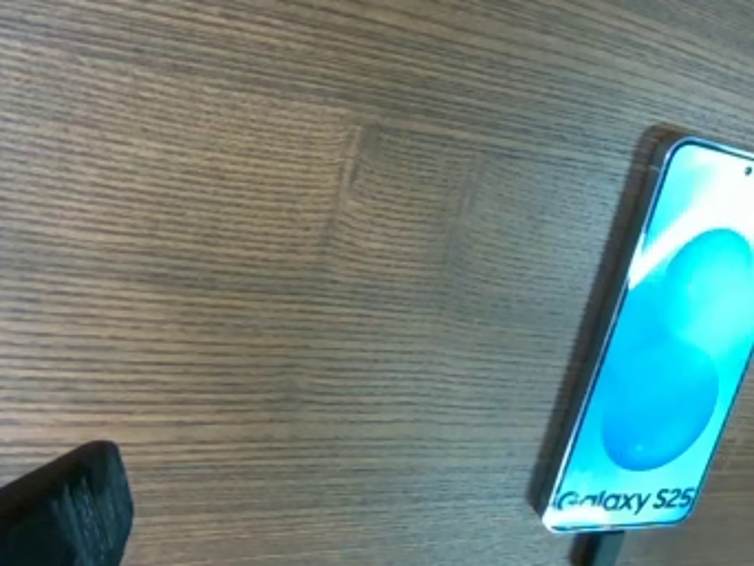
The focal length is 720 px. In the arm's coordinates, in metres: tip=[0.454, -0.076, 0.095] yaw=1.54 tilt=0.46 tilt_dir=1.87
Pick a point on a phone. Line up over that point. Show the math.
Phone: at (728, 201)
Spot straight below the gripper: (306, 241)
Gap right in the picture ~ 0.135 m
Gap up in the picture ~ -0.002 m
Picture right, in the arm's axes = (cos(yaw), sin(yaw)) = (cos(1.54), sin(1.54)) = (0.031, 1.000)
Picture up, in the arm's axes = (-sin(yaw), cos(yaw)) = (-1.000, 0.031)
Move = gap right * picture right + gap up * picture up = 0.135 * (0.031, 1.000) + (-0.002) * (-1.000, 0.031) = (0.006, 0.135) m
Goal = tip + move = (0.454, -0.076) + (0.006, 0.135) = (0.460, 0.059) m
Length of the move = sqrt(0.006**2 + 0.135**2) = 0.135 m
Lined up already (within 0.02 m)? 0.135 >= 0.02, so no
